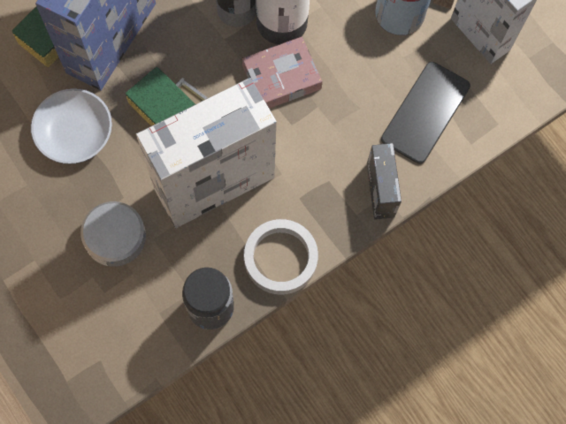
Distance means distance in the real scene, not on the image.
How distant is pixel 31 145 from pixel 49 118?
4.5cm

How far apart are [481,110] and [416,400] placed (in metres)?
0.75

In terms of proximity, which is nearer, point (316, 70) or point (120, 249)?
point (120, 249)

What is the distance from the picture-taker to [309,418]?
6.497 ft

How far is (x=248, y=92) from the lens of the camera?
1.23m

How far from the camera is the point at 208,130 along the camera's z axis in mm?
1217

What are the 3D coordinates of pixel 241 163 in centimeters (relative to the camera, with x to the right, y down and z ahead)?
(-5.3, -6.2, 129.7)

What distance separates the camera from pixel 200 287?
126.4 centimetres

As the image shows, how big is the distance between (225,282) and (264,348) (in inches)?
30.51

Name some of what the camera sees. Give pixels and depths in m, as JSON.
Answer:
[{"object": "bowl", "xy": [71, 125], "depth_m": 1.437}]

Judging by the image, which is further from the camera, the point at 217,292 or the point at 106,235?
the point at 106,235

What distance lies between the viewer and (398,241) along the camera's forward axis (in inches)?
82.22

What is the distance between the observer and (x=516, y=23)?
1.38m

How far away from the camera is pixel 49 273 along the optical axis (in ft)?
4.52

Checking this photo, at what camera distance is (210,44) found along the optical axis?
1.48 m

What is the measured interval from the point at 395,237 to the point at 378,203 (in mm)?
754

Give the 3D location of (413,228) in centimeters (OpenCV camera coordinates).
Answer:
(27.1, 3.4, 209.7)

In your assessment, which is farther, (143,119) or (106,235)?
(143,119)
